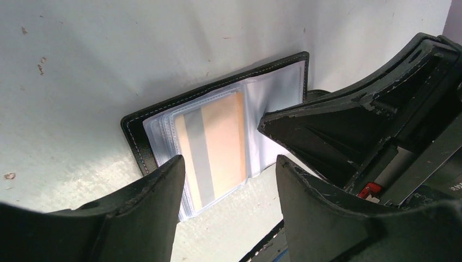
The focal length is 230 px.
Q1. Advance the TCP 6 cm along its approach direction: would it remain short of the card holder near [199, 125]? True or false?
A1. False

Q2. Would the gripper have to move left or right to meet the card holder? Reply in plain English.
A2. Left, no doubt.

